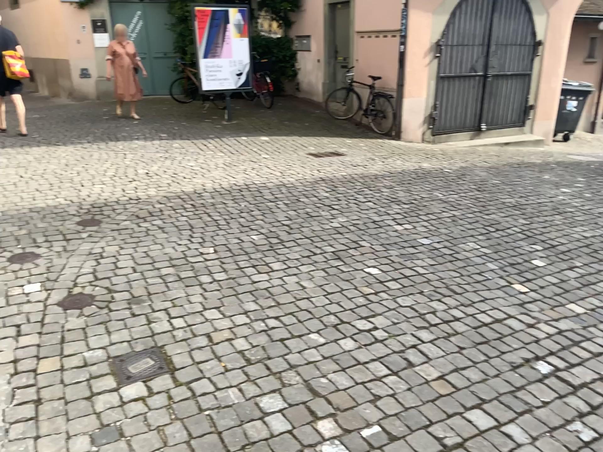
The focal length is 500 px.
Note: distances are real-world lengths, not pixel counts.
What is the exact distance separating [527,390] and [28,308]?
2.56 m

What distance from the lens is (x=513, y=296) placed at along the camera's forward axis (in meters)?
3.13

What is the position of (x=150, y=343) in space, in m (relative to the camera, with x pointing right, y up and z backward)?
(-0.71, -0.57, -2.44)

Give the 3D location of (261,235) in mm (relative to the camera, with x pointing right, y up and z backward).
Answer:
(-276, -72, -3945)

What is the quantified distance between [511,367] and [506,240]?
1970 millimetres

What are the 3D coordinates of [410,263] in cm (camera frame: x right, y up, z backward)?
(80, -26, -354)

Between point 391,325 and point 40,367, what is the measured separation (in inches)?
67.7

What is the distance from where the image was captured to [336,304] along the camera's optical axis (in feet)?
9.54

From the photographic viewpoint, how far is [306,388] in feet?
7.05

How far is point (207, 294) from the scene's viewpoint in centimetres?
294

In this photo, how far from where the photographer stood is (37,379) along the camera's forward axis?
2.15 m

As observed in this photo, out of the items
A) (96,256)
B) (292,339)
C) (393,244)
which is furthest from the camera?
(393,244)

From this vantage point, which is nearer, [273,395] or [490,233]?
[273,395]

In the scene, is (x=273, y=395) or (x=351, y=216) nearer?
(x=273, y=395)

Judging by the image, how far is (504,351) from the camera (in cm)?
252

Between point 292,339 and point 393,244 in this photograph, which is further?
point 393,244

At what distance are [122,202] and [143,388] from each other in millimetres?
2793

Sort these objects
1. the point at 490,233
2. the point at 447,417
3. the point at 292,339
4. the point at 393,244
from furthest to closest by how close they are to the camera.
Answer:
the point at 490,233 → the point at 393,244 → the point at 292,339 → the point at 447,417

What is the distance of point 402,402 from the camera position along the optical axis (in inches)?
82.8

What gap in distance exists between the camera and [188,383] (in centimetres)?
215

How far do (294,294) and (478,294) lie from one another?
1.15 m

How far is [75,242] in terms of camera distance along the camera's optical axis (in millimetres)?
3664

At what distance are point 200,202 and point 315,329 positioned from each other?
94.4 inches
